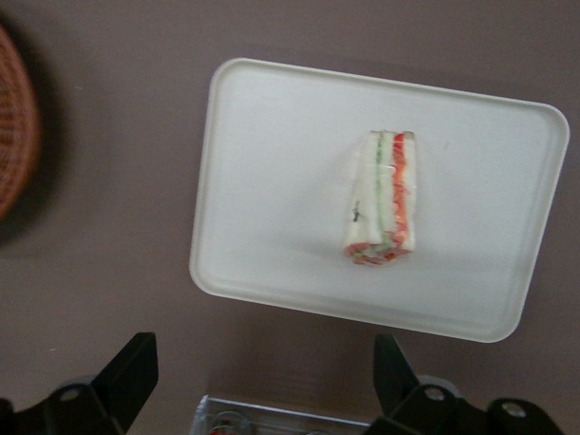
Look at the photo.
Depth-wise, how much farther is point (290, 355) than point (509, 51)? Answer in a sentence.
Subtracting the depth of point (509, 51) from that of point (290, 355) gives 7.1 cm.
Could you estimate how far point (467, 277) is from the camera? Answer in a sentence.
The range from the camera to point (467, 277) is 41.0 cm.
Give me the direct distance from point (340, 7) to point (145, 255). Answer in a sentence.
The vector from point (340, 7) to point (145, 255) has a length of 35.3 cm.
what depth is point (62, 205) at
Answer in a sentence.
The range from the camera to point (62, 205) is 44.2 cm.
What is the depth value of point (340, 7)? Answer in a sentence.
From the viewpoint of this photo, point (340, 7) is 38.3 cm away.
